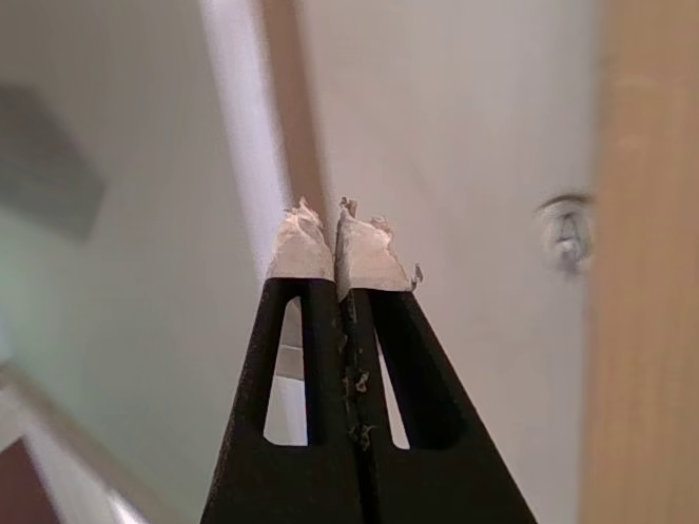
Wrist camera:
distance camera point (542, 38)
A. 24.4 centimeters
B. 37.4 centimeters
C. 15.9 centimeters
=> B
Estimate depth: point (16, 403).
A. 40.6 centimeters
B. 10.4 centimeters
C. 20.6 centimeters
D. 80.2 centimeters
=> D
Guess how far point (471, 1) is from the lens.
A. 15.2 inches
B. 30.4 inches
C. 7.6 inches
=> A
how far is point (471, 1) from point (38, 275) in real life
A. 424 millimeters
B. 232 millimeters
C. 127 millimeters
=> A
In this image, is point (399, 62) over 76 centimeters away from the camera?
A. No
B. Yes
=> A
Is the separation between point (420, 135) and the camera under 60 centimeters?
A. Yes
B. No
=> A
